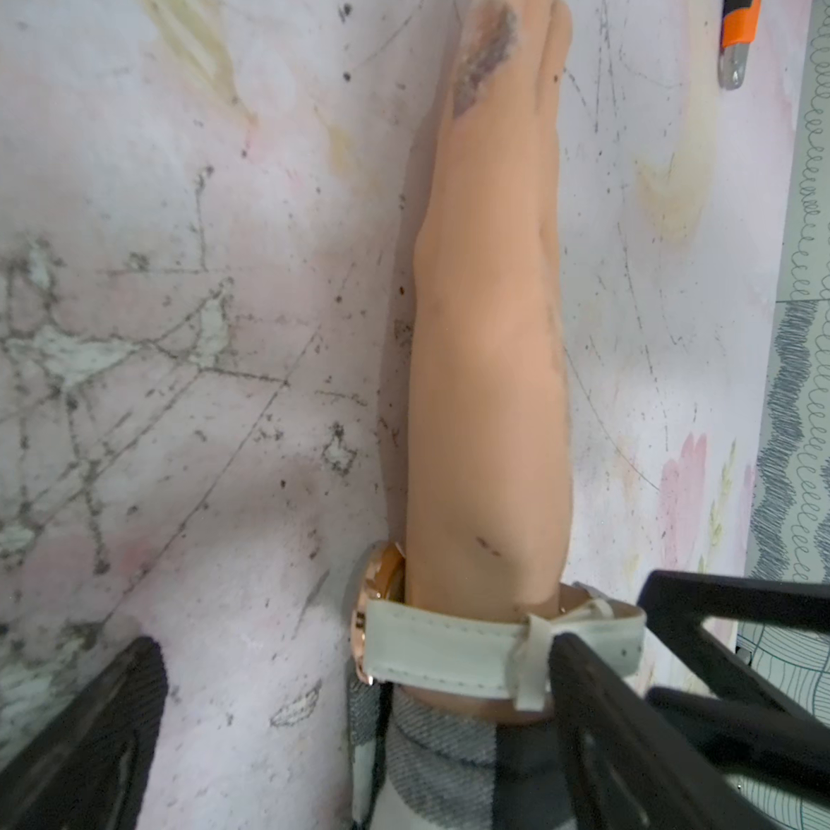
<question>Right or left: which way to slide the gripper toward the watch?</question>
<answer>right</answer>
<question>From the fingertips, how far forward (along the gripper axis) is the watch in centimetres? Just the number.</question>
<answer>0.6</answer>
